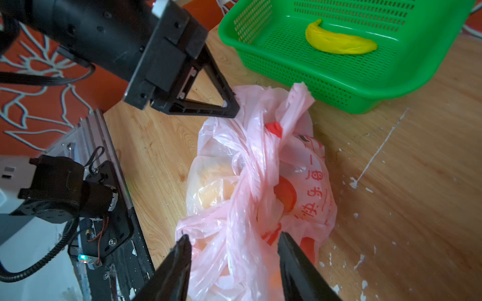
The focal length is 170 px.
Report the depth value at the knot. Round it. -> 0.16 meters.
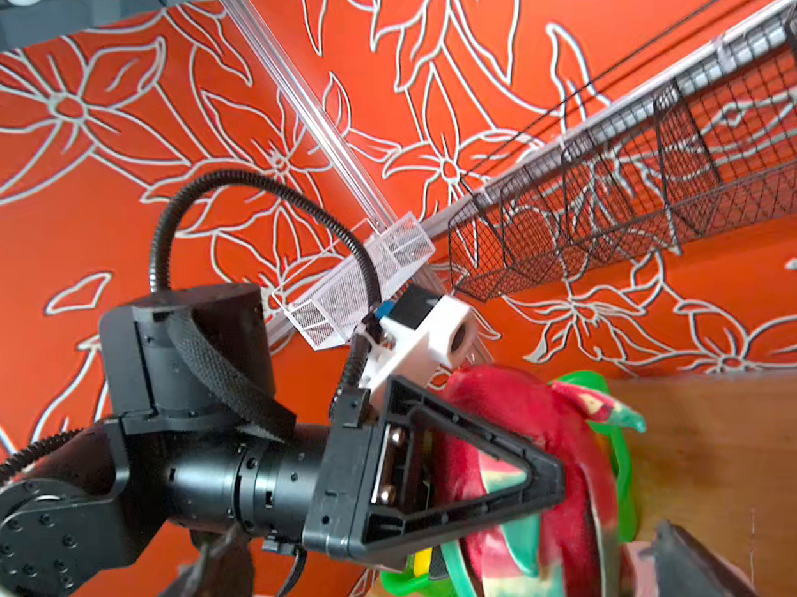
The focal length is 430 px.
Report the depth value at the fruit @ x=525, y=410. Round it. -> 0.19 meters.
